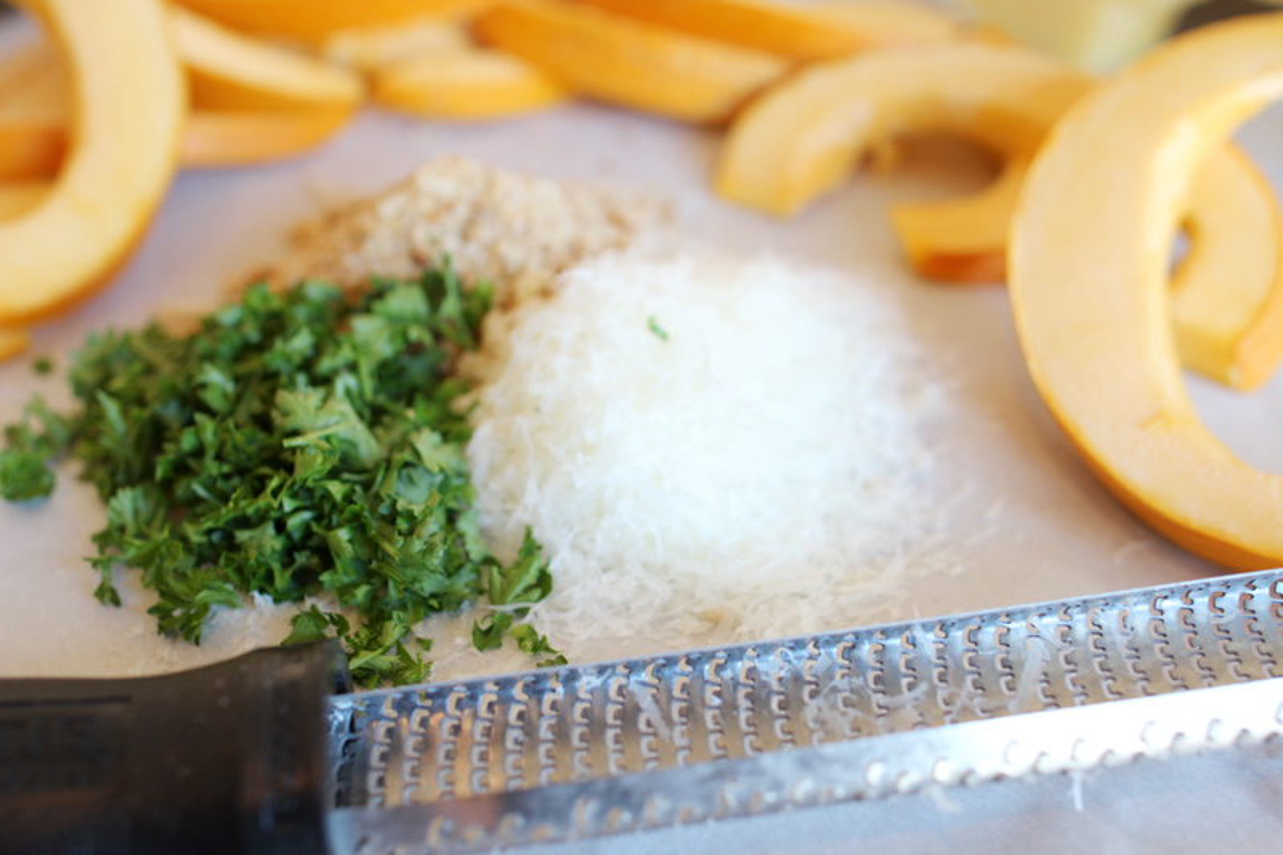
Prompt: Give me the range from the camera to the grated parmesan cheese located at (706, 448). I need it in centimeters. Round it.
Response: 26

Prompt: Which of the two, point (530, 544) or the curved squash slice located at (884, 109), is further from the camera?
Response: curved squash slice located at (884, 109)

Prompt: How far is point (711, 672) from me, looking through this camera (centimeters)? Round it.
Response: 22

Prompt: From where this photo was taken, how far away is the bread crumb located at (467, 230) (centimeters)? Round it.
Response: 29

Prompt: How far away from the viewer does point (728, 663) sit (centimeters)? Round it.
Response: 22

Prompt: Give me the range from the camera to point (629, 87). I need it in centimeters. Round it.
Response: 37

